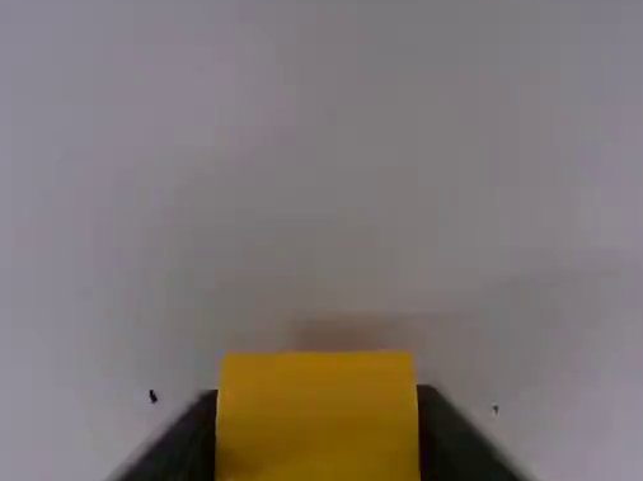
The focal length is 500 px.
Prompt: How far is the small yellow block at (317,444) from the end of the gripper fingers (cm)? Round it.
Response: ~2 cm

